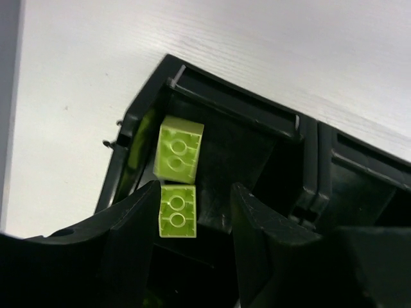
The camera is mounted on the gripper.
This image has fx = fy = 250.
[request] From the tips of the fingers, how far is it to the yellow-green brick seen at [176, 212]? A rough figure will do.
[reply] 3 in
